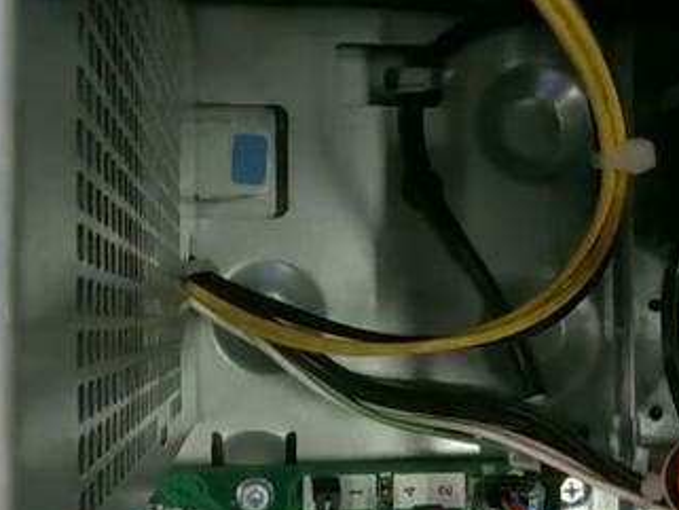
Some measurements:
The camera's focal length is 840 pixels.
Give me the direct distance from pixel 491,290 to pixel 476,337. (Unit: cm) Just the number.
5.2
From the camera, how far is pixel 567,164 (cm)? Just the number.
20.9
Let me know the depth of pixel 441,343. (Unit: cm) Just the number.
15.4
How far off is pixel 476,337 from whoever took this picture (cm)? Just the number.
15.2
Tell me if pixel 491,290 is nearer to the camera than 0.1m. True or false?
False
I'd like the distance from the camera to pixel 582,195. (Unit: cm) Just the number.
20.9
